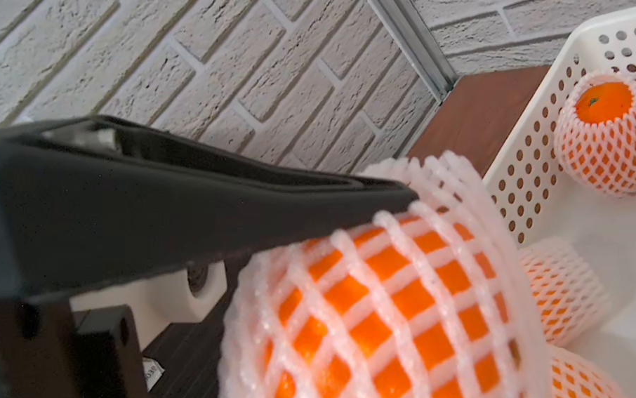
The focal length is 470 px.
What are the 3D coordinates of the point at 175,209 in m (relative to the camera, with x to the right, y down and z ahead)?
(-0.025, 0.002, 0.091)

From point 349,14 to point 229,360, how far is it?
61.6 centimetres

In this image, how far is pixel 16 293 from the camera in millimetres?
80

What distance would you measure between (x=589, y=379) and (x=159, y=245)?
23.8cm

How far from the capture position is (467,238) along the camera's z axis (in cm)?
10.2

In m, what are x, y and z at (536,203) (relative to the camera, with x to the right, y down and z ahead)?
(0.188, 0.004, 0.383)

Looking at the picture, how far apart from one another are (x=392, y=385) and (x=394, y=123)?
0.639 m

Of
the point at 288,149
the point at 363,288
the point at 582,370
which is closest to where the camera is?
the point at 363,288

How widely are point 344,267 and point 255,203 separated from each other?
0.071 ft

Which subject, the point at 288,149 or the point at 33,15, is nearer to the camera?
the point at 33,15

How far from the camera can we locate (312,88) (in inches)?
25.27

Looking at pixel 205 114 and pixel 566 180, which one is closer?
pixel 566 180

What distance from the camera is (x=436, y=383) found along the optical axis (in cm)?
8.3

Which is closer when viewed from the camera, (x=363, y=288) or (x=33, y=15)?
(x=363, y=288)

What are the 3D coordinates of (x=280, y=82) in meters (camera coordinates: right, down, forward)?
(-0.042, -0.133, 0.623)

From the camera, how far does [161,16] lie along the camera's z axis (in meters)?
0.562

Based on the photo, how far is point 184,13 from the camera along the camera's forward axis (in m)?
0.572

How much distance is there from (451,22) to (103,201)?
636 millimetres

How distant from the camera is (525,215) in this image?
14.90 inches

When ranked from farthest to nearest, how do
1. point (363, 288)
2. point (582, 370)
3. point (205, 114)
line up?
point (205, 114) → point (582, 370) → point (363, 288)

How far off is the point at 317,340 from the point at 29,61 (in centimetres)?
52.4

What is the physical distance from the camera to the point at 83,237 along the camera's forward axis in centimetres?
8.3

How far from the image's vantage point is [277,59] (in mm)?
620
